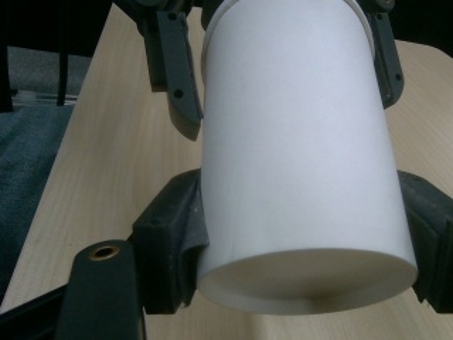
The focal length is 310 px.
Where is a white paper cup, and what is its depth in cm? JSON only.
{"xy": [307, 254], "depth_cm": 5.8}
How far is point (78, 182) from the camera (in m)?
0.19
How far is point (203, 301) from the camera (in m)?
0.15
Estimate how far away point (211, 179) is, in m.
0.07
